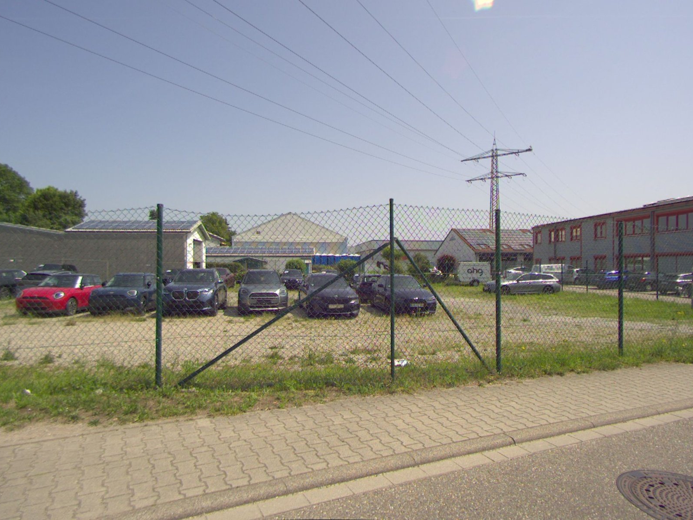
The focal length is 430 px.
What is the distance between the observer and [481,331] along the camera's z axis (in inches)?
465

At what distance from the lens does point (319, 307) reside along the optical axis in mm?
14904

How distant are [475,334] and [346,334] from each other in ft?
11.0

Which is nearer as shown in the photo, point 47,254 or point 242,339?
point 242,339

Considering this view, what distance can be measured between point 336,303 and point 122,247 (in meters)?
28.2

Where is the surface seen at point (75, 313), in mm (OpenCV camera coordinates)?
(-9264, 1773, 14227)

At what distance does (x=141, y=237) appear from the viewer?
35993 millimetres

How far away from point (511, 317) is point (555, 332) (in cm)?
317

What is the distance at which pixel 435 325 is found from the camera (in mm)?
12866

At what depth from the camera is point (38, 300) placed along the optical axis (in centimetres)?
1399

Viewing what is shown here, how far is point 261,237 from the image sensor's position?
74736 millimetres

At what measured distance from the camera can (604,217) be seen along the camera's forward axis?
140 ft

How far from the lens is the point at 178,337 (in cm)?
993

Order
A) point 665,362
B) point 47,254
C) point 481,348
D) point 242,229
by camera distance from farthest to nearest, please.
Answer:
point 242,229, point 47,254, point 481,348, point 665,362

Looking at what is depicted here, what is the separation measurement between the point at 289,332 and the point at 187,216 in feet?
107

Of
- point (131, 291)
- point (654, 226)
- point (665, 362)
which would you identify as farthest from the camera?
point (654, 226)

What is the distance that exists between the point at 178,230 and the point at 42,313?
22.7 meters

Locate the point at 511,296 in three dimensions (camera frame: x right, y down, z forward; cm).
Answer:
(878, 188, 2313)

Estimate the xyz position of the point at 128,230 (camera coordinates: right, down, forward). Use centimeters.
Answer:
(-1867, -239, 3588)

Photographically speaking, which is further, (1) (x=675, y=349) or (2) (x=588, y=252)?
(2) (x=588, y=252)

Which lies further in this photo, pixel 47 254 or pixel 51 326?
pixel 47 254

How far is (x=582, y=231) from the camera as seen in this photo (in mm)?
45839

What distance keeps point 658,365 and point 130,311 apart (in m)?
15.4
